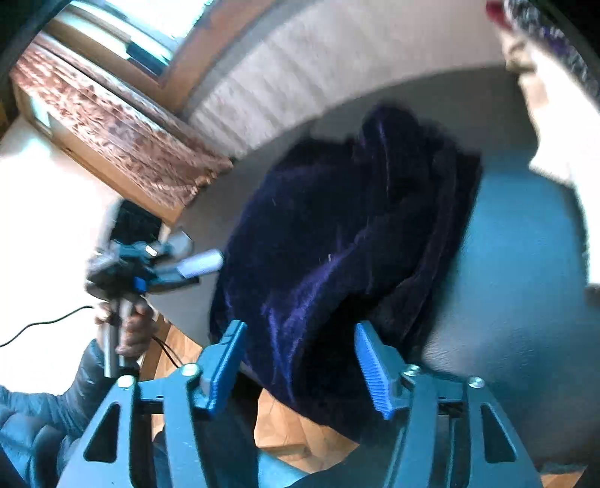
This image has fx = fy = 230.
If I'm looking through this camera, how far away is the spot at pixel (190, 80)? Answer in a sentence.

The picture puts the spot at pixel (190, 80) at a depth of 49.4 cm.

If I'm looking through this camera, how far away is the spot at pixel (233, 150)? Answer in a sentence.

The picture puts the spot at pixel (233, 150) at a depth of 76.5 cm.

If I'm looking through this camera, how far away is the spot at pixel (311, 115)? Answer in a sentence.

The picture puts the spot at pixel (311, 115) at a depth of 54.7 cm.

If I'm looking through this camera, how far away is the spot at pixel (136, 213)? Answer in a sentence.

The picture puts the spot at pixel (136, 213) at a depth of 24.2 cm.

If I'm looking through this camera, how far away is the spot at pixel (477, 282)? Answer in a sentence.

The picture puts the spot at pixel (477, 282) at a depth of 13.5 cm.

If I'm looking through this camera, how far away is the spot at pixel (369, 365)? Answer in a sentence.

The picture puts the spot at pixel (369, 365) at a depth of 8.5 cm.

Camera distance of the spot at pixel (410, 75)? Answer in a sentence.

The distance between the camera and the spot at pixel (410, 75) comes out to 33.3 cm.

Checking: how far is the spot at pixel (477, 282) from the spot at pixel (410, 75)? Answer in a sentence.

The spot at pixel (410, 75) lies at a distance from the spot at pixel (477, 282) of about 47.1 cm.

